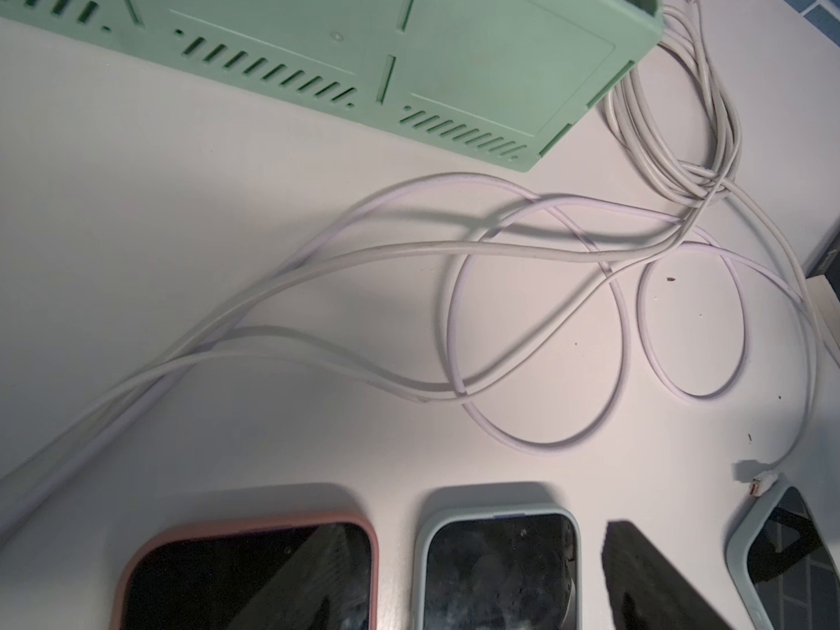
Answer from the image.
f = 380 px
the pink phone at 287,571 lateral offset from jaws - 3.8 centimetres left
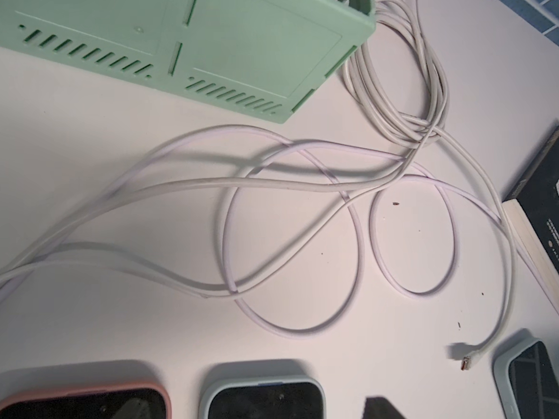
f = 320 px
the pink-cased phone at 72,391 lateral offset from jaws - 8.0 centimetres left
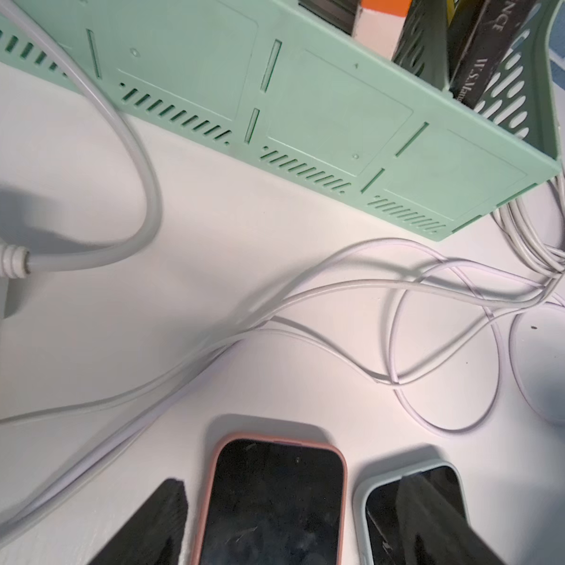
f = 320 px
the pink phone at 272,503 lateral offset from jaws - 1.0 centimetres left
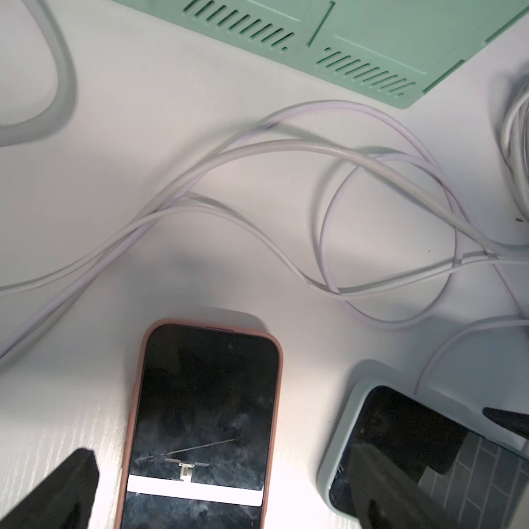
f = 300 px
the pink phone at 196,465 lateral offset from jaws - 1.4 centimetres left
